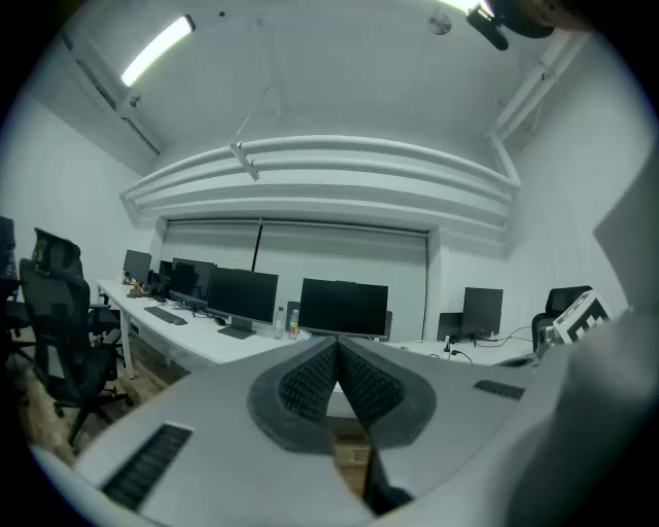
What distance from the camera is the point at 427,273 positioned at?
1.39m

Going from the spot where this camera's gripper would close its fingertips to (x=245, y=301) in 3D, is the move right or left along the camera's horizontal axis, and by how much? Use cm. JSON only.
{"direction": "left", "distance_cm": 58.5}

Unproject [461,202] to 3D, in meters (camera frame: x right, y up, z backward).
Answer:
(1.225, 0.575, -1.185)

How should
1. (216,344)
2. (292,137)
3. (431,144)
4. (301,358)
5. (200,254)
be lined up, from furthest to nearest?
(200,254) > (431,144) > (292,137) > (216,344) > (301,358)

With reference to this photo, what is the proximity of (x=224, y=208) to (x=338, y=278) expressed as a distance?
1.41 meters

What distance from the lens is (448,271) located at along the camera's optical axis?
119.7cm

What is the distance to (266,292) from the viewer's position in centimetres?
93.1

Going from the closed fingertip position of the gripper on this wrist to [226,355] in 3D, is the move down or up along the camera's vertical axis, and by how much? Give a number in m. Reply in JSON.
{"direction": "down", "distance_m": 0.402}

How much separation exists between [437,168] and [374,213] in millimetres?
722

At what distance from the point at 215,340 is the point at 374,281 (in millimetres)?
1304

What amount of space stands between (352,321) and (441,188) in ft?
4.66

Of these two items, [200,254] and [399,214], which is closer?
[399,214]

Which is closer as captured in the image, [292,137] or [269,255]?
[292,137]

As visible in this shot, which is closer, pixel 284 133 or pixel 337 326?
pixel 337 326

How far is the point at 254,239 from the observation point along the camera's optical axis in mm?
1550

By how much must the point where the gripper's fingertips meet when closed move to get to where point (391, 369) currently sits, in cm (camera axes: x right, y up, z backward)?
(2.0, 0.2, 4.6)

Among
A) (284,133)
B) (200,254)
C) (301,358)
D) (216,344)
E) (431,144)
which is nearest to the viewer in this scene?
(301,358)

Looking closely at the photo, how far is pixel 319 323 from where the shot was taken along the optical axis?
909mm

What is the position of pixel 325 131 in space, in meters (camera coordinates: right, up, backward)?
(-0.081, 1.376, -1.345)

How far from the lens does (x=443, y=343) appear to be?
1.01m

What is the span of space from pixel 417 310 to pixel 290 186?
1662 mm

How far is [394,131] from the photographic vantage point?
119.8cm

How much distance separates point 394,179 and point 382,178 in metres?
0.11

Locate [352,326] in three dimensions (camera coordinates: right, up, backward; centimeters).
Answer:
(11.5, -39.2, -89.6)

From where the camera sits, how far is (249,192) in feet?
4.62

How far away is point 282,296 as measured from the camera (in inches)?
56.22

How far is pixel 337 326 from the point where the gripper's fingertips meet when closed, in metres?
0.86
